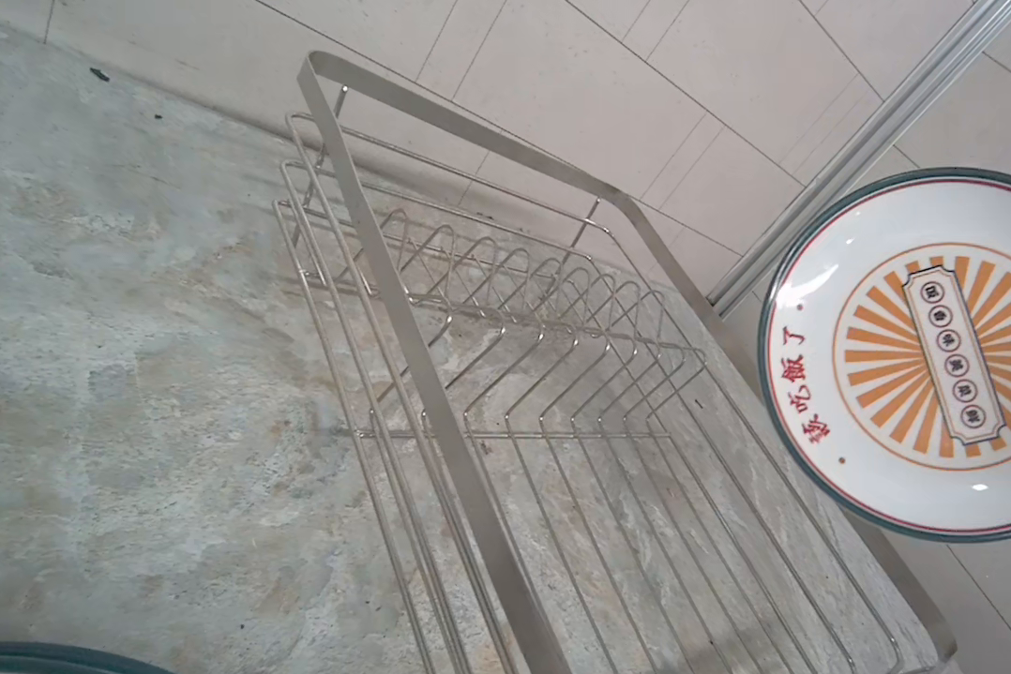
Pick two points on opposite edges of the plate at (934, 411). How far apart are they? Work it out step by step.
Physical size ≈ 18.1 cm
Opposite edges: (943, 539), (963, 169)
Size in the image = √((963 − 943)² + (539 − 169)²) = 371 px
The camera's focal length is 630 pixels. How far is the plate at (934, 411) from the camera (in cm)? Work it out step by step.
Distance = focal length × physical size ÷ size in the image = 630 × 18.1 ÷ 371 = 30.7 cm
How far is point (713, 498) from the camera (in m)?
0.54
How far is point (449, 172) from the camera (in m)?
0.63
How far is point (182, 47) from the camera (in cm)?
45.5
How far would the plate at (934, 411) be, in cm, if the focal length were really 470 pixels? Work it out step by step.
Distance = focal length × physical size ÷ size in the image = 470 × 18.1 ÷ 371 = 22.9 cm
